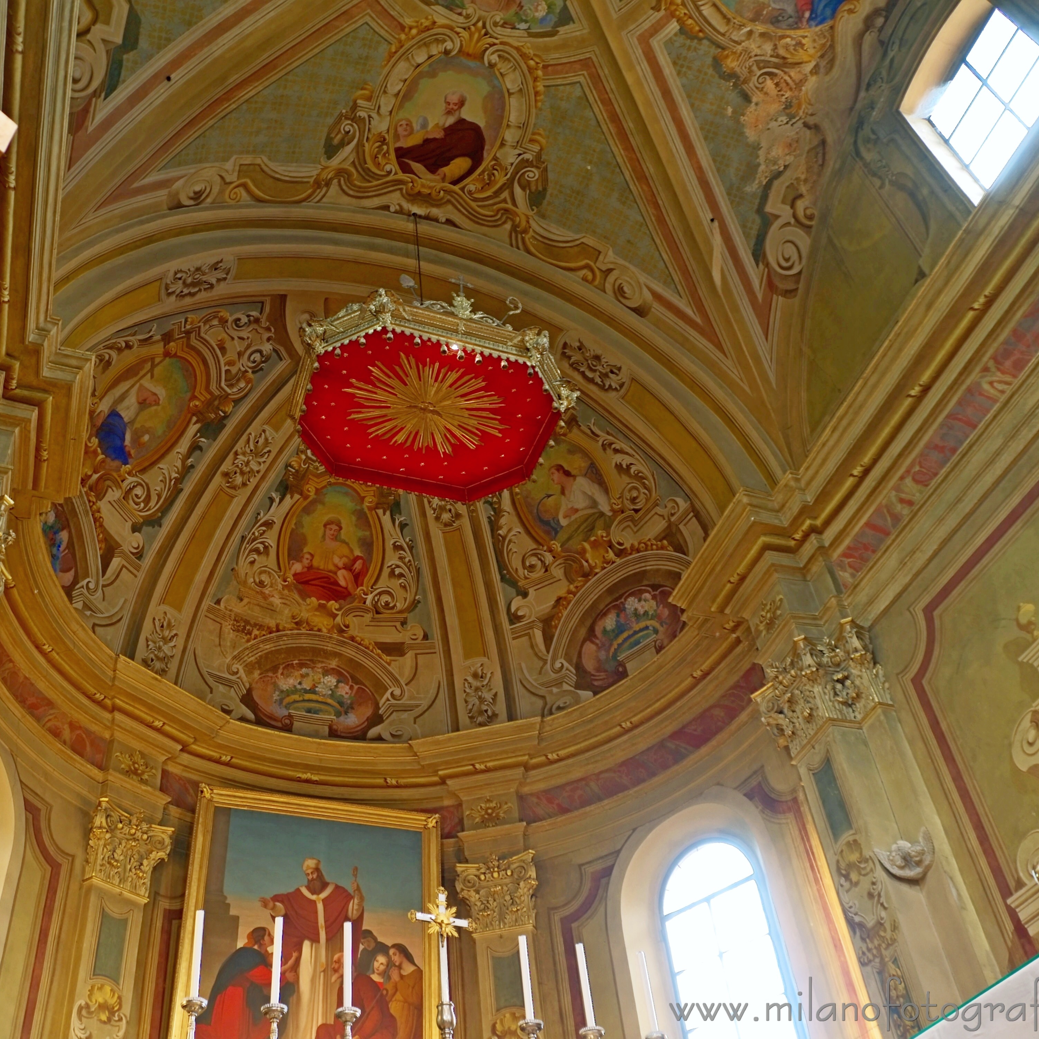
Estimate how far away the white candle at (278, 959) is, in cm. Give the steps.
Endpoints: (279, 915), (275, 1003)
Physical size ≈ 38.0 cm
Size in pixels = sqrt((279 - 275)^2 + (1003 - 915)^2) = 88 px
Focal length ≈ 1180 px
Depth = focal length * physical size / size in pixels = 1180 * 38.0 / 88 = 509.5 cm
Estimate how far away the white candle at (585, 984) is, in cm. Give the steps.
Endpoints: (575, 943), (595, 1038)
Physical size ≈ 41.8 cm
Size in pixels = sqrt((595 - 575)^2 + (1038 - 943)^2) = 97 px
Depth = focal length * physical size / size in pixels = 1180 * 41.8 / 97 = 508.5 cm
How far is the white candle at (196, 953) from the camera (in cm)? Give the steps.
Endpoints: (201, 908), (192, 998)
Physical size ≈ 38.4 cm
Size in pixels = sqrt((201 - 192)^2 + (998 - 908)^2) = 90 px
Depth = focal length * physical size / size in pixels = 1180 * 38.4 / 90 = 503.5 cm
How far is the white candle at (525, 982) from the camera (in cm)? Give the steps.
Endpoints: (521, 934), (530, 1020)
Physical size ≈ 37.6 cm
Size in pixels = sqrt((530 - 521)^2 + (1020 - 934)^2) = 86 px
Depth = focal length * physical size / size in pixels = 1180 * 37.6 / 86 = 515.9 cm
